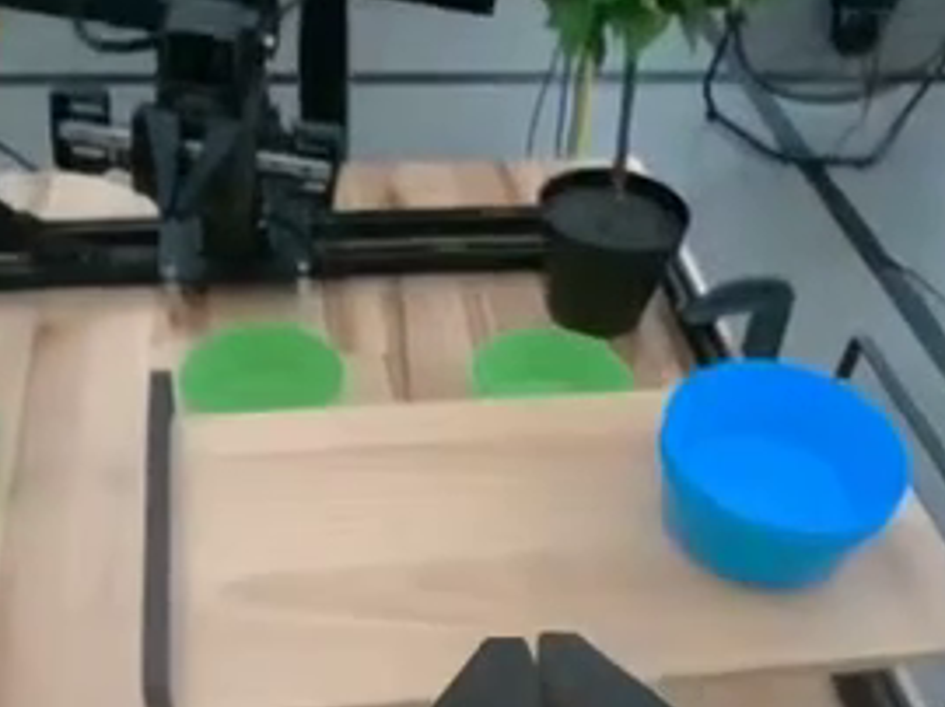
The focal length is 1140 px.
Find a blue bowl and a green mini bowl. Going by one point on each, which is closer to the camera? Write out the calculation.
Blue bowl: pixel (782, 449), depth ≈ 60.0 cm
Green mini bowl: pixel (264, 365), depth ≈ 83.7 cm
Comparison: 60.0 < 83.7
Closer to the camera: blue bowl
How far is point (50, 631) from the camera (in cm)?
69.2
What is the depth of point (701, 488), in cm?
53.6
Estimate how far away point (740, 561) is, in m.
0.551
